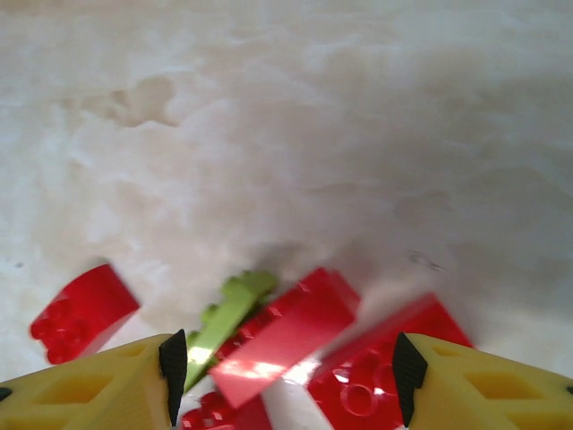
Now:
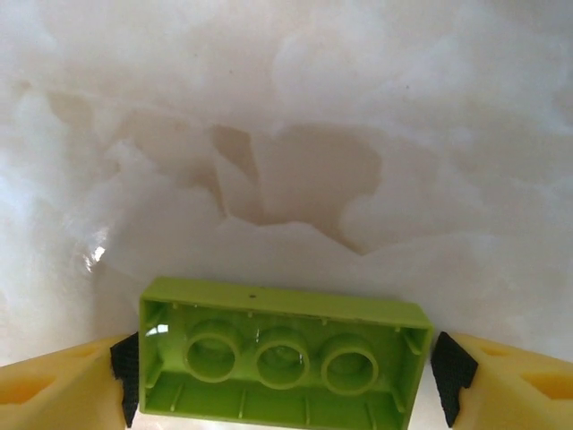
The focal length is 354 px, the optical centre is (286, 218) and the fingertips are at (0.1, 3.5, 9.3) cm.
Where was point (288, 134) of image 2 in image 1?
[138, 85]
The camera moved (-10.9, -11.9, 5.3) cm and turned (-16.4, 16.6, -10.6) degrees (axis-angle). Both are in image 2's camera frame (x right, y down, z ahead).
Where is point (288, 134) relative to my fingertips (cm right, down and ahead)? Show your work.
Match in image 1: (138, 85)
Lens distortion: small
Corrected for the turn = (138, 85) rotated by (16.4, -16.6, 10.6) degrees = (-1, -146)
Disparity in x = -1 - 288 = -289 px
Pixels from centre = -1 - 286 = -287 px
Depth = (focal length * move right - pixels from centre * move ahead) / disparity = (354 * (-10.9) - (-287) * 5.3) / (-289) = (-3858.6 - (-1521.1)) / (-289) = -2337.5 / (-289) = 8.1 cm
Right of the camera = (x - centre x) * depth / focal length = (288 - 286) * 8.1 / 354 = 0.0 cm
Down from the camera = (y - centre y) * depth / focal length = (134 - 218) * 8.1 / 354 = -1.9 cm
From the fingertips = (right, down, depth) - fingertips = (0.0, -1.9, 8.1) - (0.1, 3.5, 9.3) = (-0.1, -5.4, -1.2) cm
Would the fingertips close on that exact spot? no
